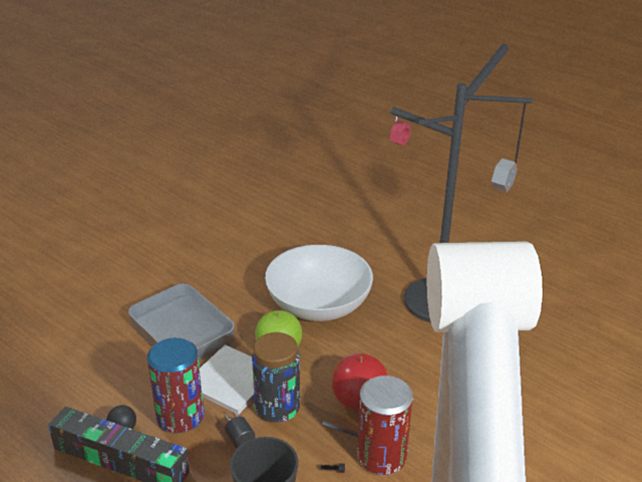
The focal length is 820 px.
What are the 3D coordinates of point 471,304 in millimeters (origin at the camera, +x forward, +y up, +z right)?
(497, -39, 91)

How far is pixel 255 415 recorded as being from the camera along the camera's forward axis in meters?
1.161

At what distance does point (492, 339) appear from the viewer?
488mm

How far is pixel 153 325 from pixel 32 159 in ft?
2.089

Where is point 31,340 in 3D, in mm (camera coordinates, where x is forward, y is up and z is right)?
(1285, -155, -448)

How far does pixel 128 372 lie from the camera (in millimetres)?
1230

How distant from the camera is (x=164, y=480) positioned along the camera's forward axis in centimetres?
104.4

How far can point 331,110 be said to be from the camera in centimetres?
195.1

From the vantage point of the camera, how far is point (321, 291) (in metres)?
1.383

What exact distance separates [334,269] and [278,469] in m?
0.458

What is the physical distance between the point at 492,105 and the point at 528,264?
154.6 cm

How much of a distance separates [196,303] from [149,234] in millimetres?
232

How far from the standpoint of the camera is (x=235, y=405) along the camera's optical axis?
45.83 inches

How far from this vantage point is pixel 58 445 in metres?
1.099

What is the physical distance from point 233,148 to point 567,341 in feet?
2.788

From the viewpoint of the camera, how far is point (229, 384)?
119.8cm

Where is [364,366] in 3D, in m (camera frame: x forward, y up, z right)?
(1.137, -0.172, 0.060)

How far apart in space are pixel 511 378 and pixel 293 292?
90.8cm
